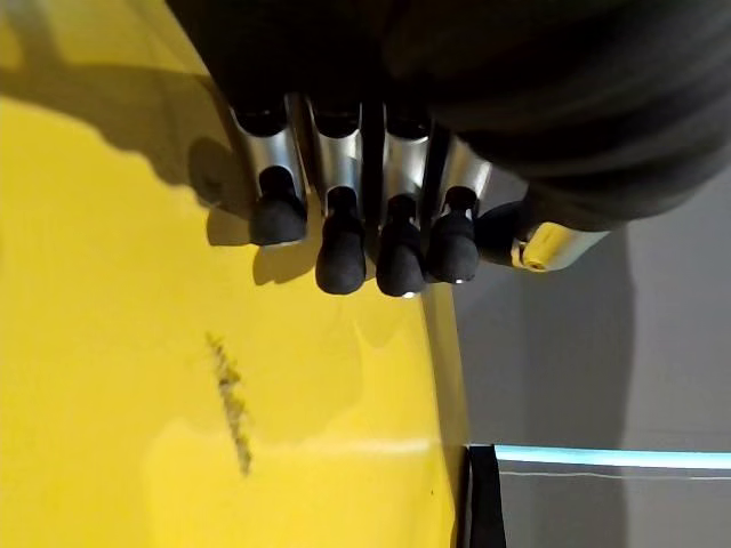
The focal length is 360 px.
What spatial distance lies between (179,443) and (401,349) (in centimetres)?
16.3

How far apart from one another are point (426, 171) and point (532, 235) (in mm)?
29

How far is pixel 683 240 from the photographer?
591 mm

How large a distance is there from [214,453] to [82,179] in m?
0.077

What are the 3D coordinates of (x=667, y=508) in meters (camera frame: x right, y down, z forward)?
(0.595, 0.429, 0.713)

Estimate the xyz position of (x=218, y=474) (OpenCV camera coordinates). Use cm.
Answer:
(-4.4, 5.2, 10.4)

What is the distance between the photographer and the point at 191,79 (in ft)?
0.352

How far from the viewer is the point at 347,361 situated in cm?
17.5

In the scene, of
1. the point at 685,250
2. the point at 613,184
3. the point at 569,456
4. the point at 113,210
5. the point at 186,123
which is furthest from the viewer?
the point at 569,456

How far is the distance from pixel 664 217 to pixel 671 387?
31.3cm

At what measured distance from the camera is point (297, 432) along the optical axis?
137mm

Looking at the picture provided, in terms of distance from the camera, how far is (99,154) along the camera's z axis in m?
0.082

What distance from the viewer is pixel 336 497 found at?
0.157 m

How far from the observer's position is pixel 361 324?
0.626 ft

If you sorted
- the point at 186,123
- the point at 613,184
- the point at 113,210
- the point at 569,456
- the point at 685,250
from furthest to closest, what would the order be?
the point at 569,456 > the point at 685,250 > the point at 186,123 > the point at 113,210 > the point at 613,184

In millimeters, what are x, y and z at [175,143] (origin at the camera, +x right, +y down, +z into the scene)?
(-55, -43, 100)

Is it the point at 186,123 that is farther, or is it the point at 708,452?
the point at 708,452

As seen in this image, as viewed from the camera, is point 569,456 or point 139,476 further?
point 569,456

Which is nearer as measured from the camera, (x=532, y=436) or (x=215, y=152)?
(x=215, y=152)

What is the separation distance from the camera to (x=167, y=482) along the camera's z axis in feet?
0.294

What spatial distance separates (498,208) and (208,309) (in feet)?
0.284

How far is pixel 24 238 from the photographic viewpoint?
0.068 m

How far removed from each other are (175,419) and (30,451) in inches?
1.19
